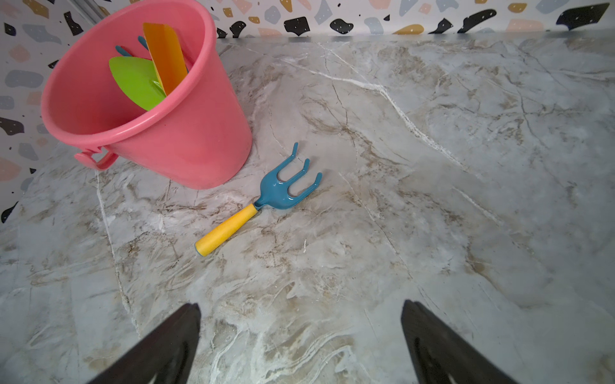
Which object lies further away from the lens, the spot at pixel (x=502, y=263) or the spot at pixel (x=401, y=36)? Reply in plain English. The spot at pixel (x=401, y=36) is the more distant one.
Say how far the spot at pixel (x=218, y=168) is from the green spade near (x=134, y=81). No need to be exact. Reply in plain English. Just about 15 cm.
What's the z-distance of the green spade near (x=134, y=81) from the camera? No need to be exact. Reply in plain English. The green spade near (x=134, y=81) sits about 30 cm away.
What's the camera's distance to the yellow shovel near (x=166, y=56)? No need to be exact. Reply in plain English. I'd say 27 cm.
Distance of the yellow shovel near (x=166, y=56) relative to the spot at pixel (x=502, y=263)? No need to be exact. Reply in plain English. It's about 48 cm.
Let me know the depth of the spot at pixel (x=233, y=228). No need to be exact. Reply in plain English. The spot at pixel (x=233, y=228) sits about 32 cm away.
